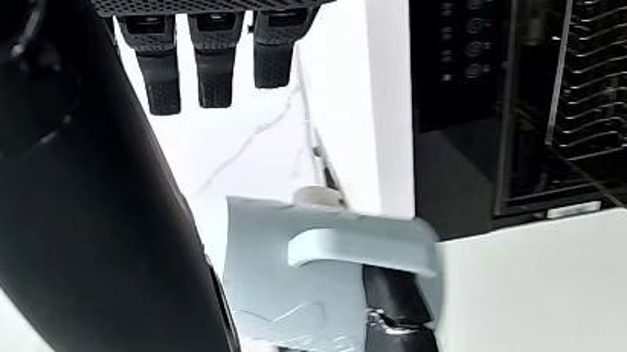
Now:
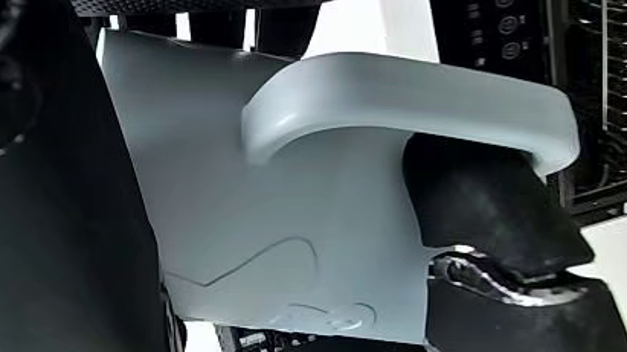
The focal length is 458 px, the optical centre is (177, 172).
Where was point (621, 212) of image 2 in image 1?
[545, 217]
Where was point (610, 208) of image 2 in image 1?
[537, 212]
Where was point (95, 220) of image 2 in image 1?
moved
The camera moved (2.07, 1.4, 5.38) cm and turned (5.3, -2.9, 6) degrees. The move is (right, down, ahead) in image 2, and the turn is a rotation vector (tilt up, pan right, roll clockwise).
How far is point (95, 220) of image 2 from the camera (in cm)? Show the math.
Same point in image 1: it moved, so can't triangulate
Depth ≈ 6.5 cm
